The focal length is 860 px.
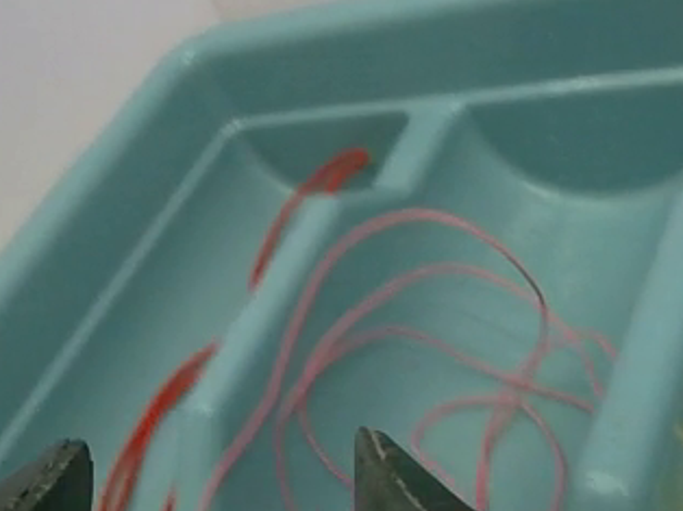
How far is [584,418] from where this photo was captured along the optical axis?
268mm

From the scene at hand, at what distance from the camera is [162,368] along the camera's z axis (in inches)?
14.41

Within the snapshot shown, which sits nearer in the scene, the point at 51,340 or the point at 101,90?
the point at 51,340

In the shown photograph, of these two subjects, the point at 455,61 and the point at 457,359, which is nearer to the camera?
the point at 457,359

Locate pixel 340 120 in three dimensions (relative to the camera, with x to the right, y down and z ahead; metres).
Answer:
(-0.001, -0.058, 0.382)

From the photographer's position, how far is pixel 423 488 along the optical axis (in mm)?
113

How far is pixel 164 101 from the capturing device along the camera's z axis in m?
0.39

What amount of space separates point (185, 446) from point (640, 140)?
0.628 ft

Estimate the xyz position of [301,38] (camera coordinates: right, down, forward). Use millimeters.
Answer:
(-18, -90, 370)

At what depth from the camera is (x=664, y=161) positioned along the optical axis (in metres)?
0.32

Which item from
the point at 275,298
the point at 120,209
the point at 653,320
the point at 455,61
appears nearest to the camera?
the point at 653,320

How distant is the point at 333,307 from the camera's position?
11.32 inches

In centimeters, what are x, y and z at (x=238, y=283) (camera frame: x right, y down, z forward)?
(-4.8, 1.3, 39.4)

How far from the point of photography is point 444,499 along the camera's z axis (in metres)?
0.11

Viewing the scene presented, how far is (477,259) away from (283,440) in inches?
4.26

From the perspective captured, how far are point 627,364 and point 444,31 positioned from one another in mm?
174

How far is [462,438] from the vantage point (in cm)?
28.3

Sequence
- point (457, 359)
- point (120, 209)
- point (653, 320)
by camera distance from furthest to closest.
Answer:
point (120, 209), point (457, 359), point (653, 320)

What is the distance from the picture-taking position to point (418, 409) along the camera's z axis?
29.1 centimetres

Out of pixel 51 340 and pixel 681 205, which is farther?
pixel 51 340

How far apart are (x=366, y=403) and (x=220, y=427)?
5.7cm

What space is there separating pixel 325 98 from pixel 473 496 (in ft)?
0.62

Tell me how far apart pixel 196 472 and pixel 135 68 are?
0.34 m
